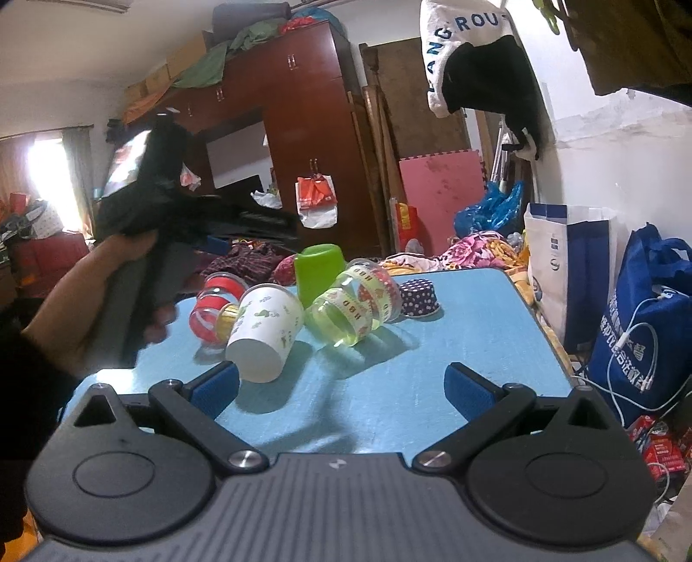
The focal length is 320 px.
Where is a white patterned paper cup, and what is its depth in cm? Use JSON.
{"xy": [264, 331], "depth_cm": 26.3}
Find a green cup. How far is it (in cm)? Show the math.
Location: (319, 273)
Edges: (296, 287), (339, 247)
Size in the image = √((339 − 296)² + (287 − 247)²) = 59 px
True size ≈ 6.7 cm
Distance from the camera = focal length × true size / size in the image = 320 × 6.7 / 59 = 36.3 cm
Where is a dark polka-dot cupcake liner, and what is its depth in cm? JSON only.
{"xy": [418, 298], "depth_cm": 33.8}
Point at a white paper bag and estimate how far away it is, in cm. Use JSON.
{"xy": [562, 260], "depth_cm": 59.5}
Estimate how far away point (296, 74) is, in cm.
219.5
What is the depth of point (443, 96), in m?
1.046
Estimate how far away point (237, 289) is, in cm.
38.9
